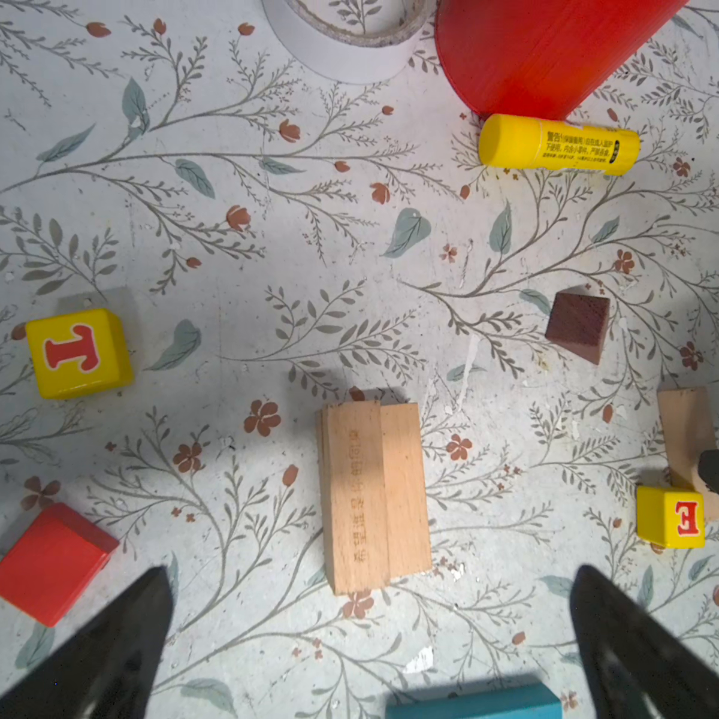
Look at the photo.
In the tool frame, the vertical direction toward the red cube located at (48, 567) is down.
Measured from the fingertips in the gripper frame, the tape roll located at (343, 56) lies 1 centimetre to the left, 13 centimetres up and 19 centimetres forward.
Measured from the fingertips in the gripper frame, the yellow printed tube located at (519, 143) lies 9 centimetres to the right, 9 centimetres up and 19 centimetres forward.
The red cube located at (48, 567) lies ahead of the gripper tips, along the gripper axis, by 5 centimetres.
